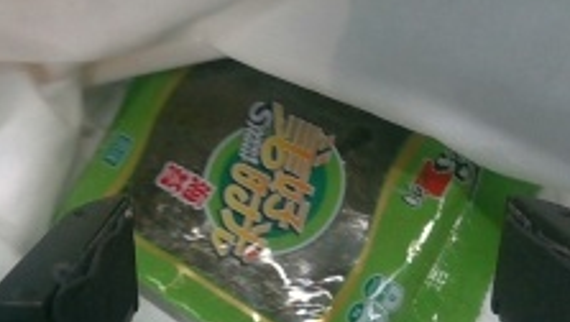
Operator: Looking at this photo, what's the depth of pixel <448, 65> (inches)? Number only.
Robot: 5.8
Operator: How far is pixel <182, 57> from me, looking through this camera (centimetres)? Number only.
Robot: 19.6
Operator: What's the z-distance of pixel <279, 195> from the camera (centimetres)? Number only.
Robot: 19.4
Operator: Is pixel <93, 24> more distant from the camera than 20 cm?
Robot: no
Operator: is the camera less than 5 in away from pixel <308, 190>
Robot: no
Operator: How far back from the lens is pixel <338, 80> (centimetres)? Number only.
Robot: 16.4
